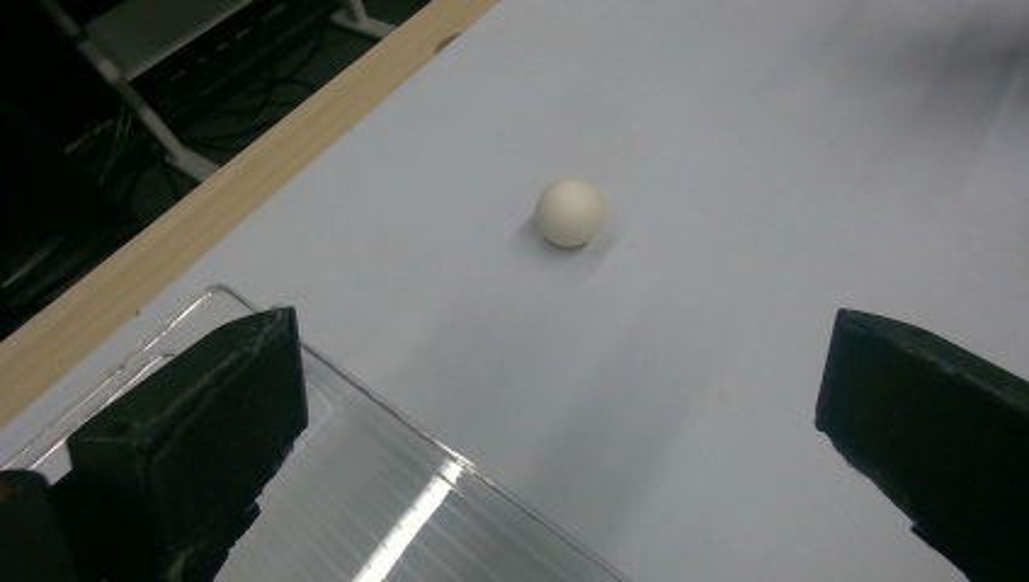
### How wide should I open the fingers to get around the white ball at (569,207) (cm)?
3.9 cm

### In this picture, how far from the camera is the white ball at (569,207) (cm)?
29.7 cm

